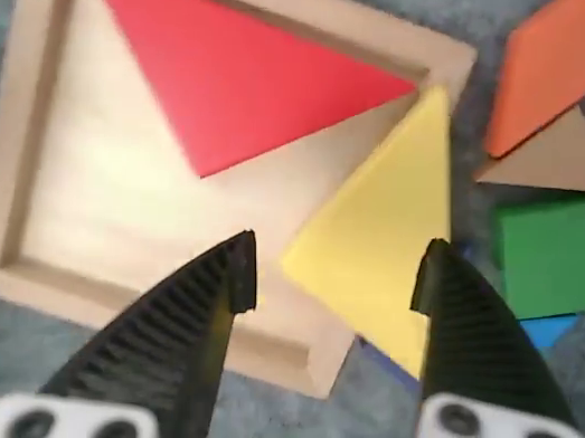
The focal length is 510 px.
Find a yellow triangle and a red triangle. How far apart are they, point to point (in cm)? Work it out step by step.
Yellow triangle: at (378, 226), depth ≈ 14.3 cm
Red triangle: at (238, 69), depth ≈ 14.3 cm
Offset across the image ≈ 5.9 cm
Depth offset = 14.3 - 14.3 = 0.0 cm
Straight-line distance = sqrt(offset across the image^2 + depth offset^2) = sqrt(5.9^2 + 0.0^2) = 5.9 cm
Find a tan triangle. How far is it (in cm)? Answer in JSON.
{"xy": [557, 161], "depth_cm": 14.7}
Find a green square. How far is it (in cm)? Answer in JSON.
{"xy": [557, 254], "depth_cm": 15.4}
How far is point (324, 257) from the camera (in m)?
0.15
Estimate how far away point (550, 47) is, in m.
0.14
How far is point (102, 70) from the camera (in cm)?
15.4
